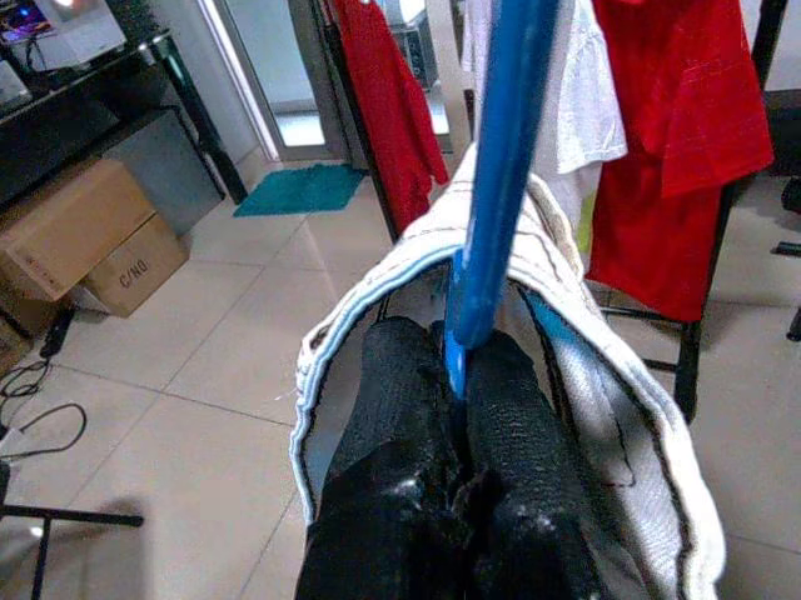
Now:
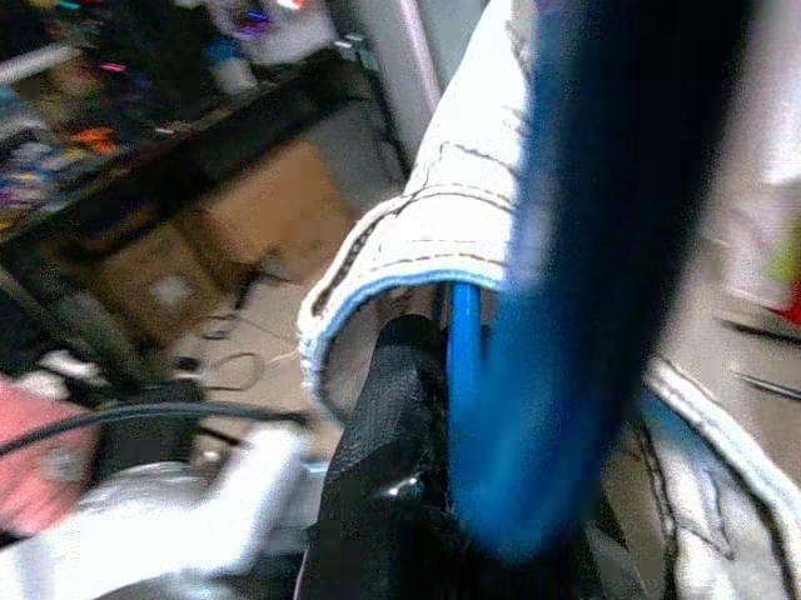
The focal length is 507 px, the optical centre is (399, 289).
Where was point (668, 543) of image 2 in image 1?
moved
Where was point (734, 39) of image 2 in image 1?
moved
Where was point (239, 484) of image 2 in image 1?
out of view
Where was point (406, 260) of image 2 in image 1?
moved
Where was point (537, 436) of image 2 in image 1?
moved
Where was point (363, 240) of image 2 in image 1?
moved
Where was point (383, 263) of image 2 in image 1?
moved
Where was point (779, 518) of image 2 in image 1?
moved
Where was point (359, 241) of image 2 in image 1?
moved
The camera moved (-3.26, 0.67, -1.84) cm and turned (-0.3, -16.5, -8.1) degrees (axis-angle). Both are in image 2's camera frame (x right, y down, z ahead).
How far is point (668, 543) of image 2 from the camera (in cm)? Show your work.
Same point in image 1: it moved, so can't triangulate
Estimated depth ≈ 8.1 cm
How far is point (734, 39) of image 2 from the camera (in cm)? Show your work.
Same point in image 1: it moved, so can't triangulate
Estimated depth ≈ 6.1 cm
